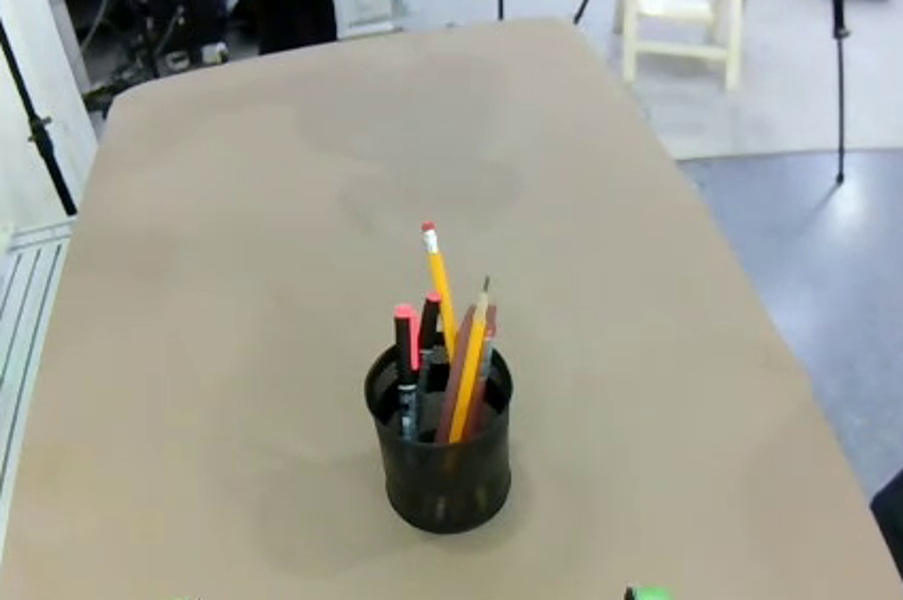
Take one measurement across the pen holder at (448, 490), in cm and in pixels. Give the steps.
Real size ≈ 10.4 cm
Edge pixels: (435, 533), (439, 364)
Size in the image = sqrt((439 - 435)^2 + (533 - 364)^2) = 169 px
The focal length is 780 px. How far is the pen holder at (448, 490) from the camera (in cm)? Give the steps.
Distance from the camera = focal length * real size / size in the image = 780 * 10.4 / 169 = 48.0 cm
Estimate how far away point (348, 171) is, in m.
0.736
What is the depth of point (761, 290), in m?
1.871
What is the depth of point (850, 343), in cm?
172.6
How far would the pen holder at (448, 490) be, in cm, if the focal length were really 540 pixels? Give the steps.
Distance from the camera = focal length * real size / size in the image = 540 * 10.4 / 169 = 33.2 cm
